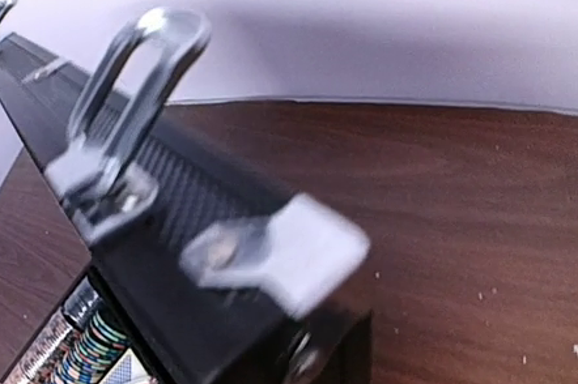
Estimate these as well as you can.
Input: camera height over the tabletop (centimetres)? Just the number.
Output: 26.5
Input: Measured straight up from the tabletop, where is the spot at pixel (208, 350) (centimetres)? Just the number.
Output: 21.9
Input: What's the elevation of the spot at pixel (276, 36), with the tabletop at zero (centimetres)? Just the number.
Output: 6.8
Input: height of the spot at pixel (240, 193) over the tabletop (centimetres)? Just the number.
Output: 21.3
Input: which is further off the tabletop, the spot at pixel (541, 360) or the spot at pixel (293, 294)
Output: spot at pixel (293, 294)
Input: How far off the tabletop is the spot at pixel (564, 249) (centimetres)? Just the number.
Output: 0.0
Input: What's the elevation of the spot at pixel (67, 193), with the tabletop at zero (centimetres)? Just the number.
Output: 22.8
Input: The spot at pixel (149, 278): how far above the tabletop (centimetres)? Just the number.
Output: 22.0
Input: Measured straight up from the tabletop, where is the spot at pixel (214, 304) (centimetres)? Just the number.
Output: 21.8
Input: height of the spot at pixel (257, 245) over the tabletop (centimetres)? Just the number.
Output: 21.5
